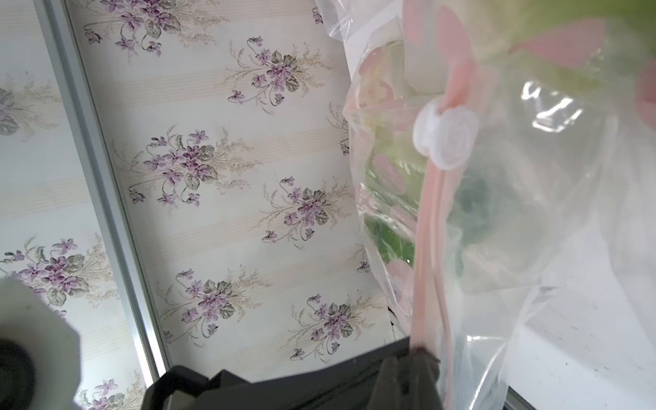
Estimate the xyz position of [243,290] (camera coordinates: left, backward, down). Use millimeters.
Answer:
(137, -670, 136)

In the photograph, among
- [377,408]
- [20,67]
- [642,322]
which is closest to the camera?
[377,408]

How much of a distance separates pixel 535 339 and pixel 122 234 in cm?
56.6

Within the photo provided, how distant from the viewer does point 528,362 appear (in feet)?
0.94

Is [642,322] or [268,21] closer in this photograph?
[642,322]

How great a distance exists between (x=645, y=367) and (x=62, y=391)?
25.8 centimetres

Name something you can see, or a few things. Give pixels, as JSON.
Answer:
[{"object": "slider", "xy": [445, 135]}]

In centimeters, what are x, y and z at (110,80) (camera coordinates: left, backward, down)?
(32.1, -60.5, -17.9)

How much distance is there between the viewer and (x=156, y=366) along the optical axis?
0.62 meters

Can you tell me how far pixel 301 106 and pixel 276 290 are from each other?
31.4 centimetres

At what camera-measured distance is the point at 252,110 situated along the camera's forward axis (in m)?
0.64

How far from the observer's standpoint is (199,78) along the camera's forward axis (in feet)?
2.05

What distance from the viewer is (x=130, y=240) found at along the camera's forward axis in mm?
604

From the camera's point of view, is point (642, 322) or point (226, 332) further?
point (226, 332)

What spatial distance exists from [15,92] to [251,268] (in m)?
0.40

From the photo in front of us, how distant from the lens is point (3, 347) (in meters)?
0.10

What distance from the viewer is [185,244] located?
646 millimetres

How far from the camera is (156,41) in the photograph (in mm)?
609
